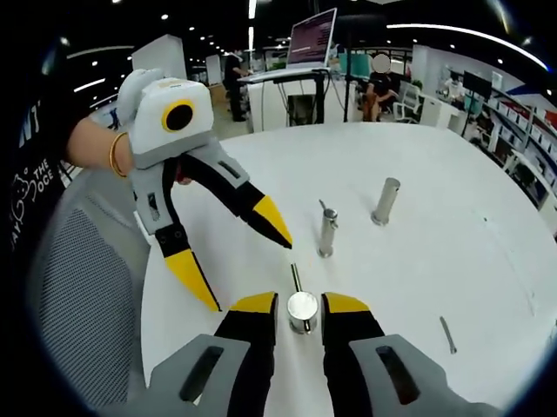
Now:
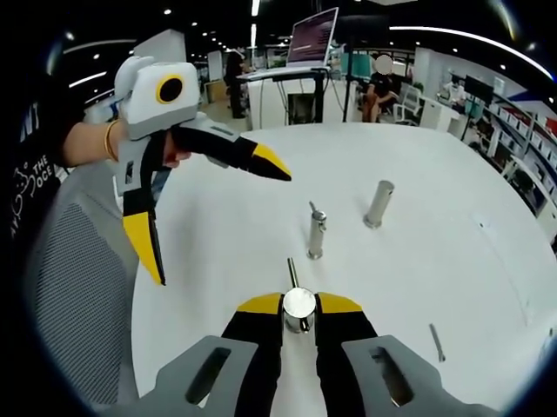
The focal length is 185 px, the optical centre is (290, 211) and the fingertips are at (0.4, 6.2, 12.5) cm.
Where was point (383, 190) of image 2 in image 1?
[390, 187]
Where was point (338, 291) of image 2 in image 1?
[346, 291]
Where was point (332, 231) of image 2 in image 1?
[342, 228]
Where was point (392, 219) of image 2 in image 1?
[399, 216]
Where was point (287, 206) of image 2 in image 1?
[296, 205]
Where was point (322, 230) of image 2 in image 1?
[334, 227]
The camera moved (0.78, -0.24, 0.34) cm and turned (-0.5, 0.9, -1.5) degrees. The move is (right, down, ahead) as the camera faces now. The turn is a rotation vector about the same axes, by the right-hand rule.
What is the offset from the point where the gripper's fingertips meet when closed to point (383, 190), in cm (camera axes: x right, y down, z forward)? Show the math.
Match in image 1: (390, 187)
Lens distortion: too large to triangulate
Depth by eye ≈ 18.9 cm
Right of the camera ≈ 10.5 cm
Down from the camera ≈ -2.4 cm
From the fingertips = (right, down, depth) - fingertips = (10.5, -2.4, 18.9) - (0.4, 6.2, 12.5) = (10.1, -8.6, 6.4) cm
Between the fingers? no
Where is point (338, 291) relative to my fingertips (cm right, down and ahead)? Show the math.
Match in image 1: (346, 291)
Lens distortion: small
Corrected for the turn = (346, 291) rotated by (0.5, -0.9, 1.5) degrees = (341, 290)
Shift in x = 341 - 338 = 3 px, too small to triangulate
Depth by eye ≈ 16.9 cm
Right of the camera ≈ 4.9 cm
Down from the camera ≈ 8.1 cm
From the fingertips = (right, down, depth) - fingertips = (4.9, 8.1, 16.9) - (0.4, 6.2, 12.5) = (4.5, 1.9, 4.4) cm
Between the fingers? no
